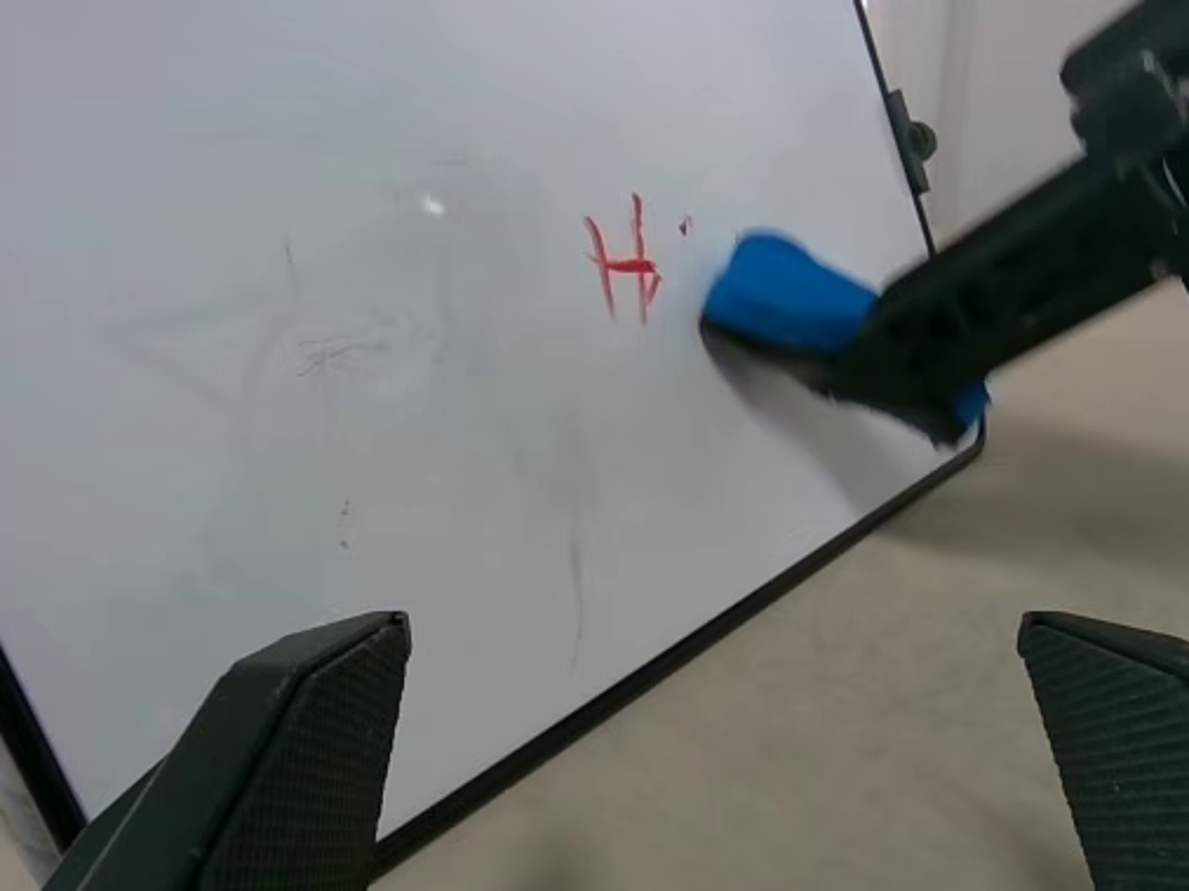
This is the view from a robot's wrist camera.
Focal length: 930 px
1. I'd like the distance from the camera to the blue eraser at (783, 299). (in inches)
Somewhere near 8.3 inches.
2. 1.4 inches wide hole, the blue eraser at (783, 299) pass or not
yes
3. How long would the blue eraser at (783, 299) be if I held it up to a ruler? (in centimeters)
Looks like 3.4 centimeters.
